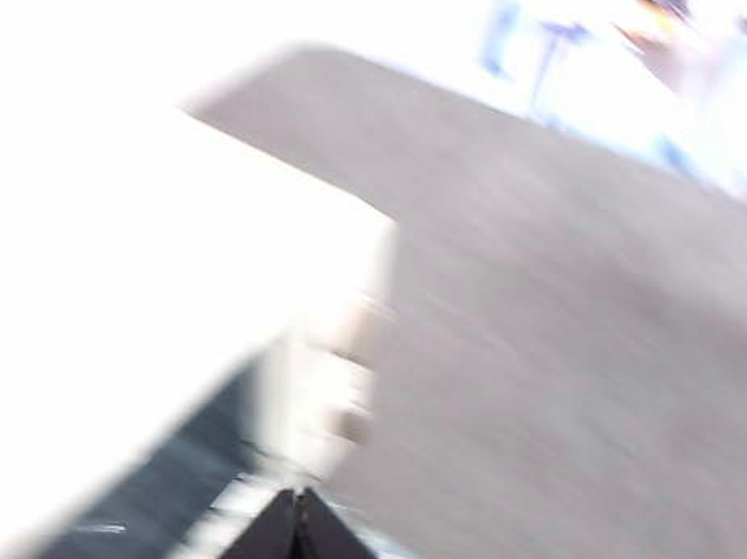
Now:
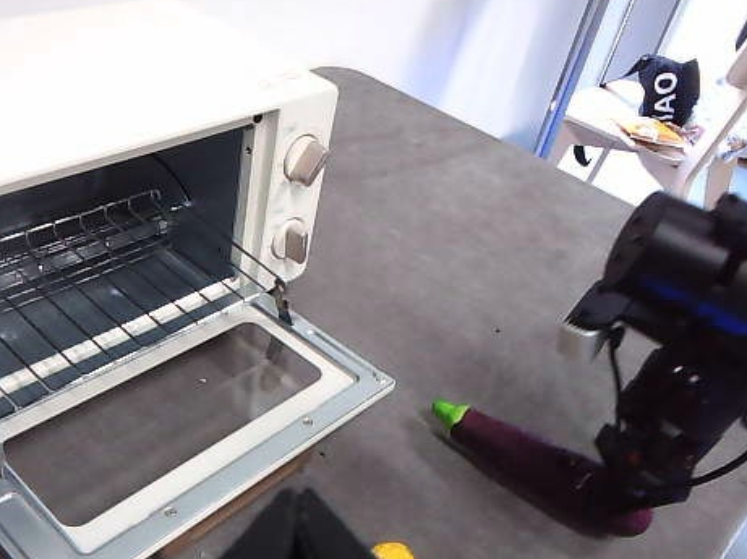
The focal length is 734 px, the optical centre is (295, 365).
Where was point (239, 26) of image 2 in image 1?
[193, 40]
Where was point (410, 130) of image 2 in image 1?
[428, 136]
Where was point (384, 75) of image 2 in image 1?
[370, 44]
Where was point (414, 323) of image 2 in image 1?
[510, 463]
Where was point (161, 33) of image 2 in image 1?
[111, 172]
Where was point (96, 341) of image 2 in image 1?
out of view
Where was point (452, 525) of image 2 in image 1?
out of view
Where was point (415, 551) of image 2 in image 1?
out of view
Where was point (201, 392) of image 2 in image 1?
out of view
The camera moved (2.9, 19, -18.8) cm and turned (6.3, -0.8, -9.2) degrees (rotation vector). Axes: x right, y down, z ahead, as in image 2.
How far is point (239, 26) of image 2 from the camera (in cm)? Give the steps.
Same point in image 1: (193, 40)
Lens distortion: small
Without the rotation = (193, 40) rotated by (-6.3, 0.8, 9.2) degrees = (252, 122)
Parallax in y = 122 - 26 = 96 px
Pixels from centre = 122 - 365 = -243 px
Depth = (focal length * move down - pixels from centre * move ahead) / parallax = (734 * 19 - (-243) * (-18.8)) / 96 = (13946 - 4568.4) / 96 = 9377.6 / 96 = 97.7 cm
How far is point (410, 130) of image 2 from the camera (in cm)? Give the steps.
Same point in image 1: (428, 136)
Lens distortion: small
Without the rotation = (428, 136) rotated by (-6.3, 0.8, 9.2) degrees = (463, 245)
Parallax in y = 245 - 130 = 115 px
Pixels from centre = 245 - 365 = -120 px
Depth = (focal length * move down - pixels from centre * move ahead) / parallax = (734 * 19 - (-120) * (-18.8)) / 115 = (13946 - 2256) / 115 = 11690 / 115 = 101.7 cm
